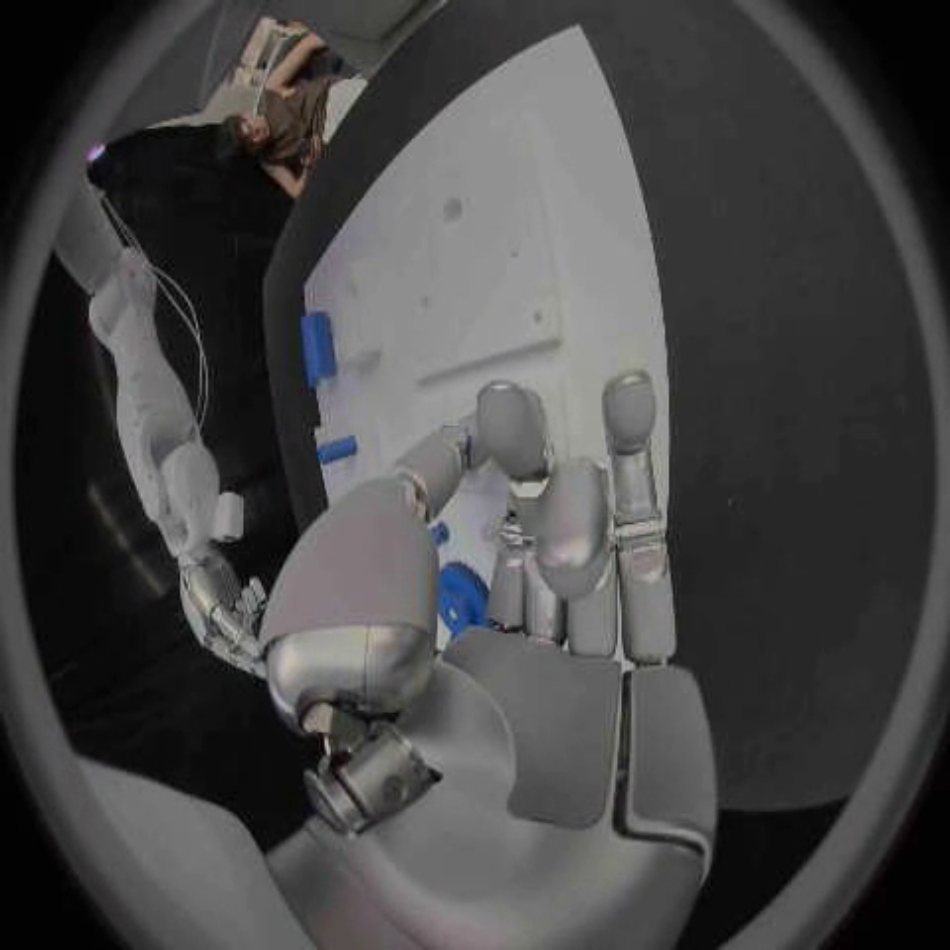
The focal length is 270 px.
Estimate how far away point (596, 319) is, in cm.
10.8
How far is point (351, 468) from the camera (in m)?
0.288
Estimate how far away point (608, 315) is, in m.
0.104
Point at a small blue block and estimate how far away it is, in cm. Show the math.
Position in the image: (315, 327)
Endpoints: (314, 313), (322, 378)
Apparent size = √((322 − 314)² + (378 − 313)²) = 65 px
Physical size ≈ 6.0 cm
Distance = focal length × physical size ÷ apparent size = 270 × 6.0 ÷ 65 = 24.9 cm
